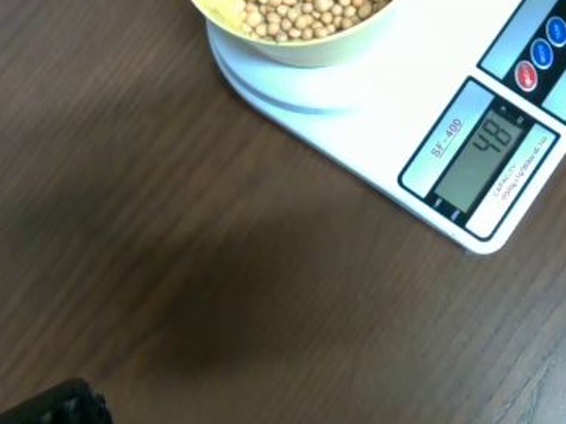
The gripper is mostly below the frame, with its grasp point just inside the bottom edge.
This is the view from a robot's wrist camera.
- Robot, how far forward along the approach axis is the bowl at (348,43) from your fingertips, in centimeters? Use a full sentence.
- Measured along the approach axis, the fingertips are short of the bowl at (348,43) by 16.4 cm.
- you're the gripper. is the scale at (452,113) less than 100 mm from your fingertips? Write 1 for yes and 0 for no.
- 0
